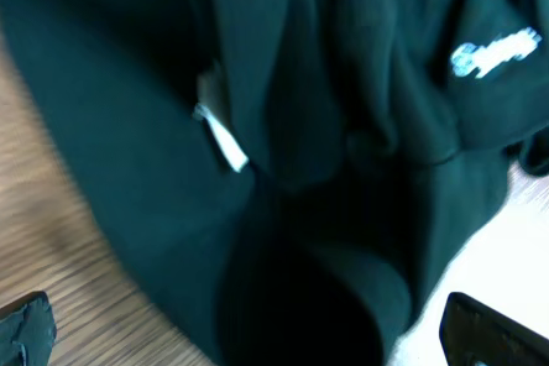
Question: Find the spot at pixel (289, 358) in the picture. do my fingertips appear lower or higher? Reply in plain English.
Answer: The fingertips are higher in the picture.

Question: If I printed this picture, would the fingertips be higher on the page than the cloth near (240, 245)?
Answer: No.

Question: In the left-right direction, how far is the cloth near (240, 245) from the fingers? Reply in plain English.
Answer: Best guess: 0.3cm to the left.

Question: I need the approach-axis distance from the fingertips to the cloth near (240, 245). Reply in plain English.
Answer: About 5.2cm, forward only.

